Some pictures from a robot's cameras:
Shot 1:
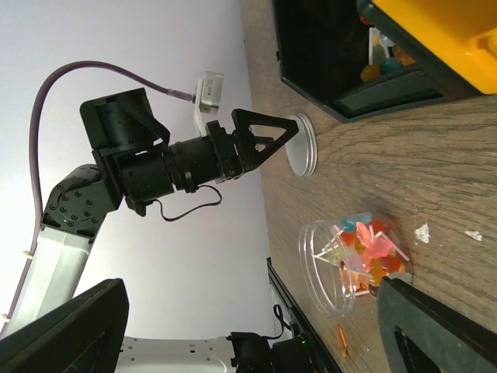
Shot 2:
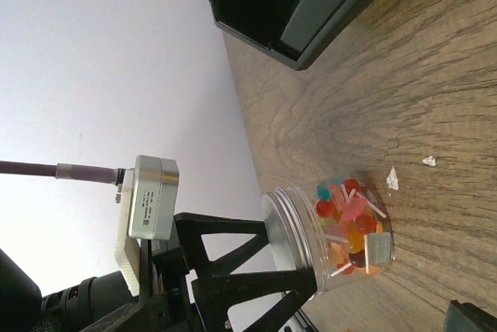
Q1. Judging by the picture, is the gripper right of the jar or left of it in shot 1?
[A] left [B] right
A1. A

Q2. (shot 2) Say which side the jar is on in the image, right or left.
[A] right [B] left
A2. A

